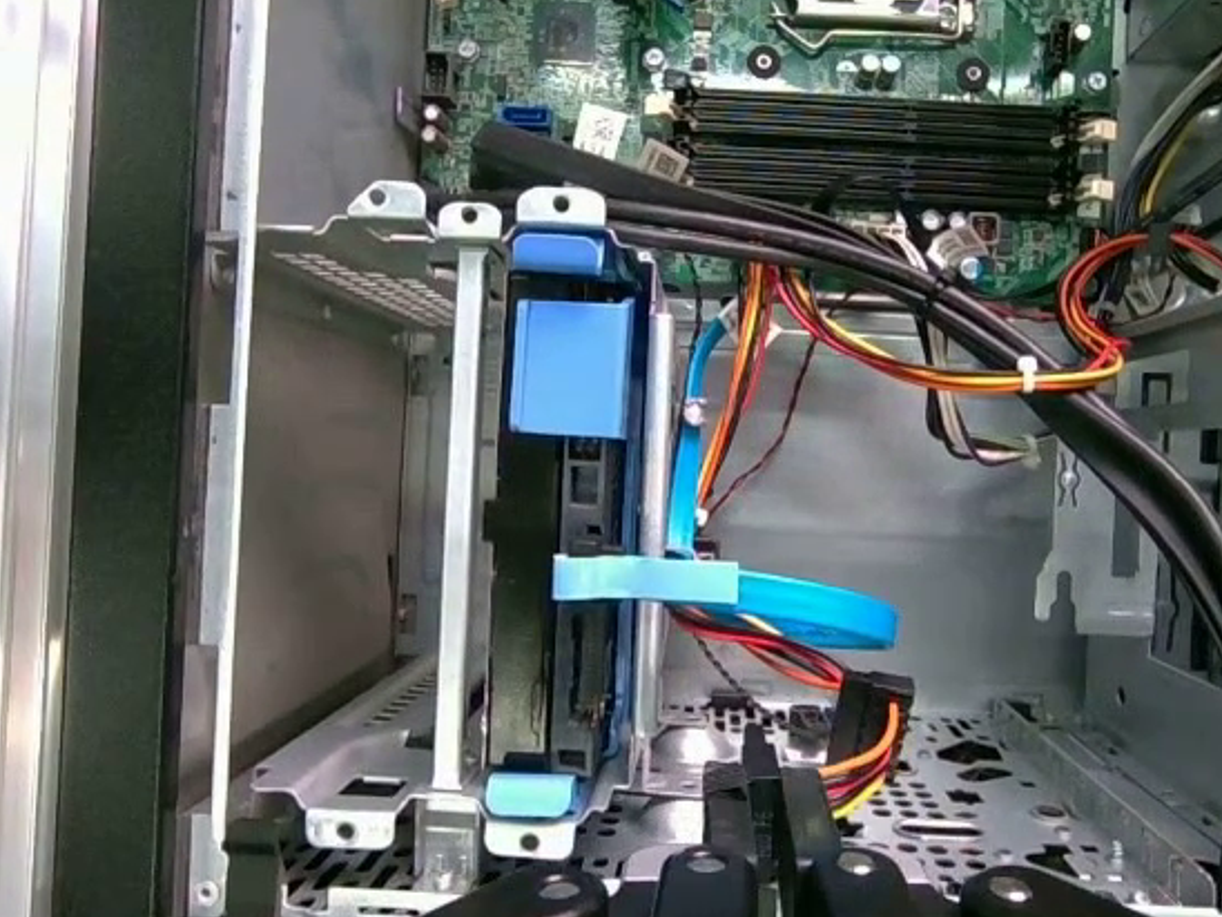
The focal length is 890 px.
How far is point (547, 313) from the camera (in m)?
0.171
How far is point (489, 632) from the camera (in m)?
0.177
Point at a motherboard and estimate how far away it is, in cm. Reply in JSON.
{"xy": [877, 63], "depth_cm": 30.9}
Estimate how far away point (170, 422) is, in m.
0.155
